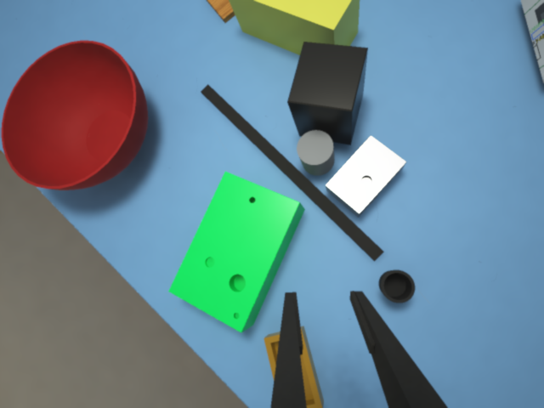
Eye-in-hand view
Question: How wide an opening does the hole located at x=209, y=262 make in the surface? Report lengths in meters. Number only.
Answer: 0.011

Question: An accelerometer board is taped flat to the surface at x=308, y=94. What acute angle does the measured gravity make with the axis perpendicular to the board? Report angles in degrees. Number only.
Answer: 0

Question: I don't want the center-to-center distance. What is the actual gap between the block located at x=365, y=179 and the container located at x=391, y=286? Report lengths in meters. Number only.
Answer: 0.061

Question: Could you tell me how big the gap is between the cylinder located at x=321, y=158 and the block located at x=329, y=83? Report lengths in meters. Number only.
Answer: 0.005

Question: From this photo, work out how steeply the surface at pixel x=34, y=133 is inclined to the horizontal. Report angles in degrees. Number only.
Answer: 63

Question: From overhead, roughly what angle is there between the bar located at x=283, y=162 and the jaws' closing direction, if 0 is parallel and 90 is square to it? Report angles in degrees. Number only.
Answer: 48

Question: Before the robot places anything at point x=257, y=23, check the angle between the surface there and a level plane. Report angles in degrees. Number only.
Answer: 90

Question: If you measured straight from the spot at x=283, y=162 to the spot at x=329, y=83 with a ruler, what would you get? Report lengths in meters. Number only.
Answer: 0.109

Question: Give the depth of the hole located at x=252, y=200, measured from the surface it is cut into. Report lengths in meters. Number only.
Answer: 0.013

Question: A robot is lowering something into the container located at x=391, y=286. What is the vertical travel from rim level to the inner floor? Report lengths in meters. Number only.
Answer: 0.026

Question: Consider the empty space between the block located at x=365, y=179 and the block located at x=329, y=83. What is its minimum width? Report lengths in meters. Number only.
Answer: 0.015

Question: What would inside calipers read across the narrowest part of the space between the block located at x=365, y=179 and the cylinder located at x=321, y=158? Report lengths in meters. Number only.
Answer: 0.013

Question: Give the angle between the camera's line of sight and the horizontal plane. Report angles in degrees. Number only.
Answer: 74

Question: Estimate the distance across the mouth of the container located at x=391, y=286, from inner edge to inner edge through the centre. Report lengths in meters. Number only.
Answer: 0.025

